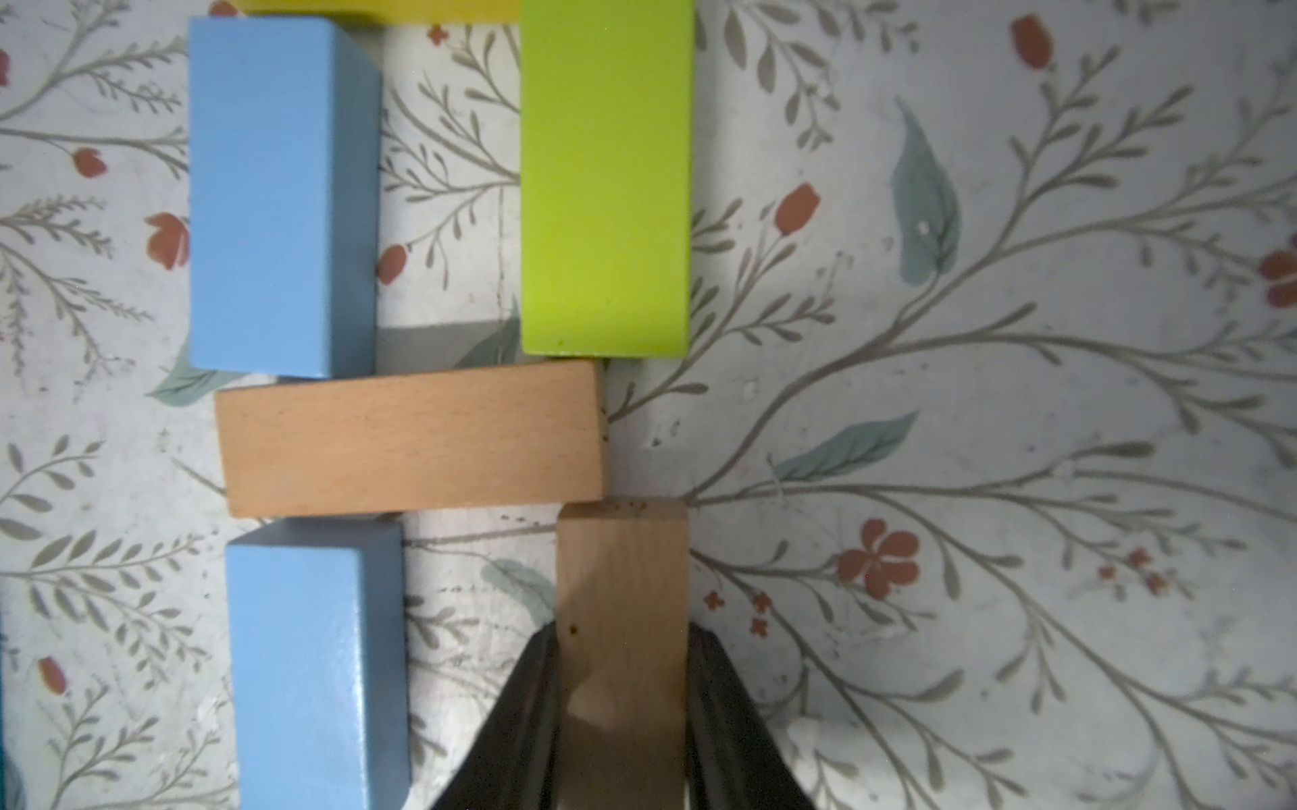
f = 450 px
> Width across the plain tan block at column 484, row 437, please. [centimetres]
2.4 cm
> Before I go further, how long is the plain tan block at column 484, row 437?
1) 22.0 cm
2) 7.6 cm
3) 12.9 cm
2
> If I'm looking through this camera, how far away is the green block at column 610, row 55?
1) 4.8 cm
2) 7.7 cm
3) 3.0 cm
2
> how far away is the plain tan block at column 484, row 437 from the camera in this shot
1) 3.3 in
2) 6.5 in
1
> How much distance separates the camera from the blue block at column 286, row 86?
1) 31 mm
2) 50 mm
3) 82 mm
3
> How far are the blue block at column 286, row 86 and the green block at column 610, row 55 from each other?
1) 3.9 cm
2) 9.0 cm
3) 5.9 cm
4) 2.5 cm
3
